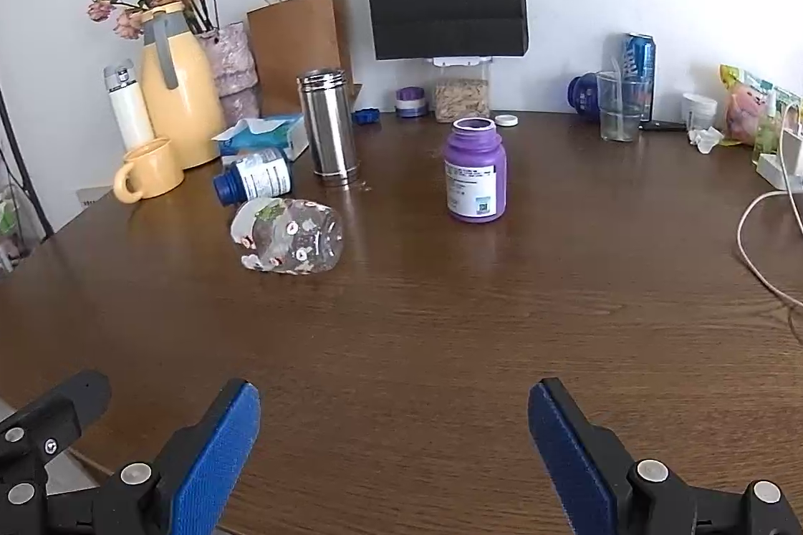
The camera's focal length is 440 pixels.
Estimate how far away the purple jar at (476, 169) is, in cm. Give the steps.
Real span ≈ 5.9 cm
Endpoints: (445, 172), (505, 167)
Apparent span = √((505 - 445)² + (172 - 167)²) = 60 px
Distance = focal length × real span / apparent span = 440 × 5.9 / 60 = 43.3 cm
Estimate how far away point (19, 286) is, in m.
0.457
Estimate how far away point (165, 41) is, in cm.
56.1
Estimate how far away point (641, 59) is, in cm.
60.7
